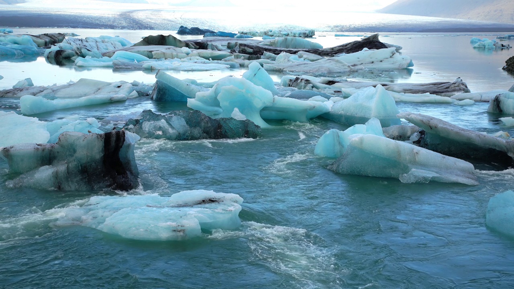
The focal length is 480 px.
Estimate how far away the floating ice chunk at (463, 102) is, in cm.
946.9
